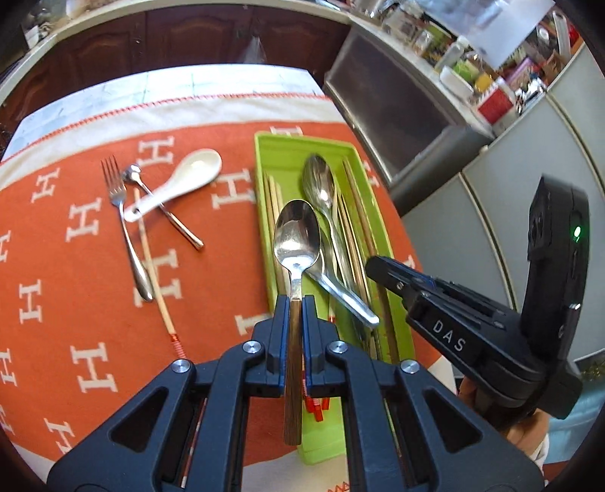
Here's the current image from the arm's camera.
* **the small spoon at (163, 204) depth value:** 21 centimeters
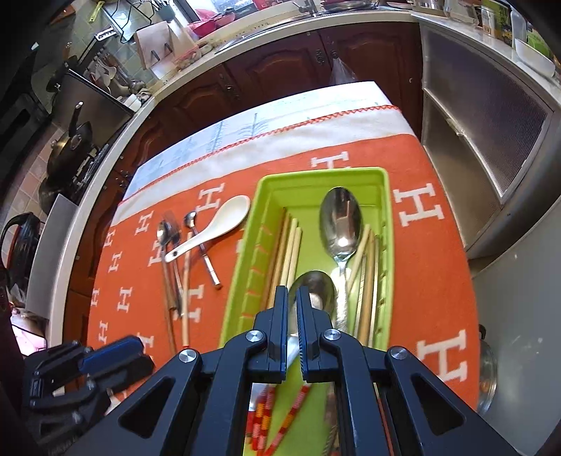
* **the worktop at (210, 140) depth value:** 39 centimeters
